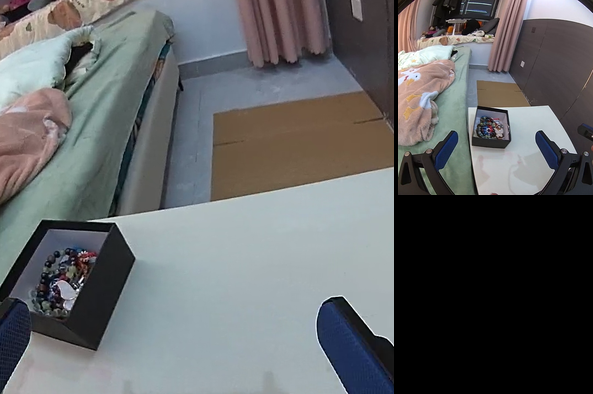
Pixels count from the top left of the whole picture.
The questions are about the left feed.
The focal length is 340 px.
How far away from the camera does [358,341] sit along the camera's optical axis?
3.11 inches

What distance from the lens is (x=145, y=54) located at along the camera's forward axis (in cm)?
107.4

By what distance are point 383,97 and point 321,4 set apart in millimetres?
655

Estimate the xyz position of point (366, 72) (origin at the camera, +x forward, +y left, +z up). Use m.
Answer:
(1.220, -0.707, 0.514)

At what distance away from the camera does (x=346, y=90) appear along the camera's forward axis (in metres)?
1.346

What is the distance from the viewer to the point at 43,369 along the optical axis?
28.7cm

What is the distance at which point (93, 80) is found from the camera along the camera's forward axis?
887 mm

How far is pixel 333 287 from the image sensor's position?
0.283 m

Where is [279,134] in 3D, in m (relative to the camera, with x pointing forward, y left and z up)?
(1.234, -0.310, 0.236)

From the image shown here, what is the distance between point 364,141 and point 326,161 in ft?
0.579

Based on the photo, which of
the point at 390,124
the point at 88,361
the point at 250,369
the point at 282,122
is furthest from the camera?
the point at 282,122

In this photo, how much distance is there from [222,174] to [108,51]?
0.580m

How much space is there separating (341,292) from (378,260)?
5.0 centimetres

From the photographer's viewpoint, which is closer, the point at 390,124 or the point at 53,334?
the point at 53,334

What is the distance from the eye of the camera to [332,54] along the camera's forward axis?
1.640m

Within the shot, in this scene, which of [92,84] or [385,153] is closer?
[92,84]

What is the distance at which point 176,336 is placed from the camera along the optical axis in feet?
0.953
